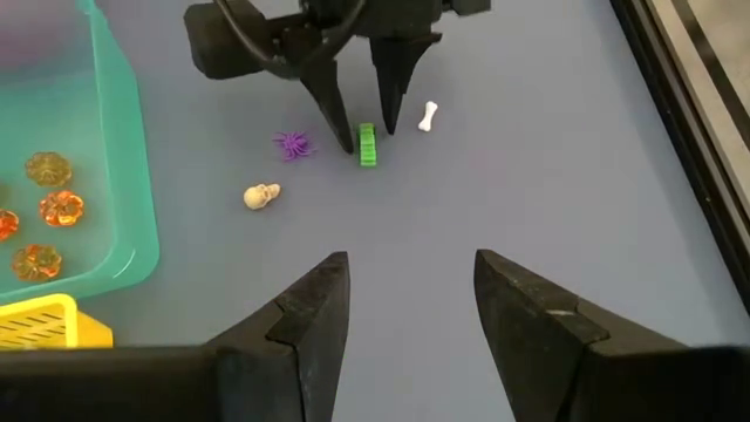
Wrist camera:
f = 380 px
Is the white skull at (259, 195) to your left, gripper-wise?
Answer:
yes
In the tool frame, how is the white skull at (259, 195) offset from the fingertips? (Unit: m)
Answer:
0.087 m to the left; 0.024 m down; 0.149 m forward
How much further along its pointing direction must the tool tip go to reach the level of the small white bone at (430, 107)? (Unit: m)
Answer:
around 0.207 m
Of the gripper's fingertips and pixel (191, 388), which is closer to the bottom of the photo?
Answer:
pixel (191, 388)
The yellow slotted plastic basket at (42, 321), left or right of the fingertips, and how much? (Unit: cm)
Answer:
18.4 cm to the left
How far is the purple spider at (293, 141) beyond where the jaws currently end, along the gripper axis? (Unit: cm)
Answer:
around 18.5 cm
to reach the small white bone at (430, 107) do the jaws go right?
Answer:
yes
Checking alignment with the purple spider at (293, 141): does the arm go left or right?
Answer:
left
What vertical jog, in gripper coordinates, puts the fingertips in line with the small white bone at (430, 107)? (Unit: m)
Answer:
0.028 m up
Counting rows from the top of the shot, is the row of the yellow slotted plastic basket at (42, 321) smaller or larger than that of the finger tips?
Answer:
larger
